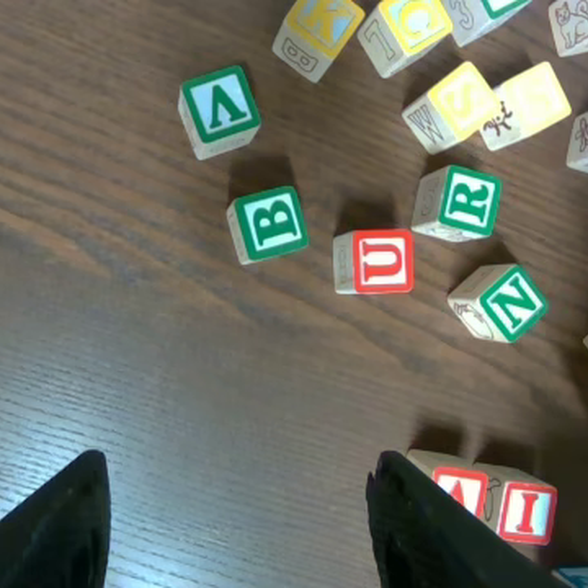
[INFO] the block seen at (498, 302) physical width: 3.8 cm
